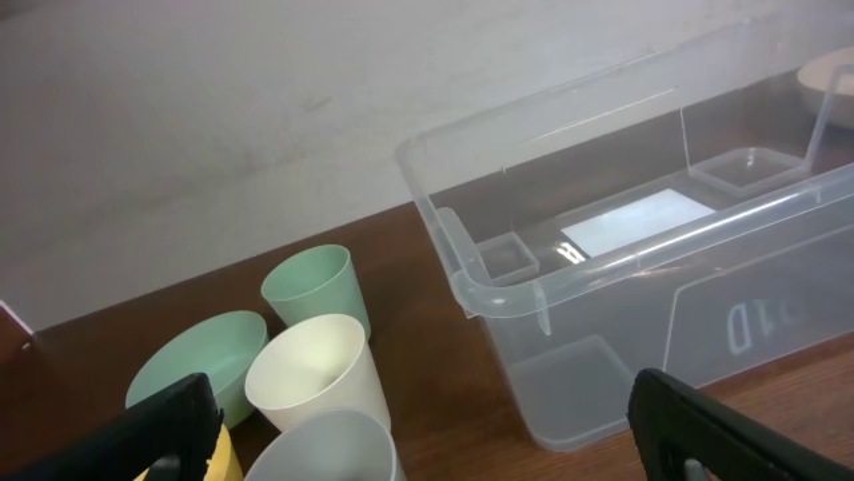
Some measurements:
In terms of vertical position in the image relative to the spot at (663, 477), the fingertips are further up.
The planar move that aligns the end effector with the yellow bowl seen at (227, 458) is 12 cm to the left and 16 cm down.
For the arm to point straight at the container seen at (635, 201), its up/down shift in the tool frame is 9 cm down.
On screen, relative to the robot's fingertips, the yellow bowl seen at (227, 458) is lower.
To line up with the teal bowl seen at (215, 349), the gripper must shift left.
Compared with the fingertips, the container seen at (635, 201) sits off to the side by 22 cm to the right.
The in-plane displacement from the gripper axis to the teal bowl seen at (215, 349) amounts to 20 cm to the left and 20 cm down.
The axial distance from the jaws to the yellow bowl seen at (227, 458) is 10 cm.
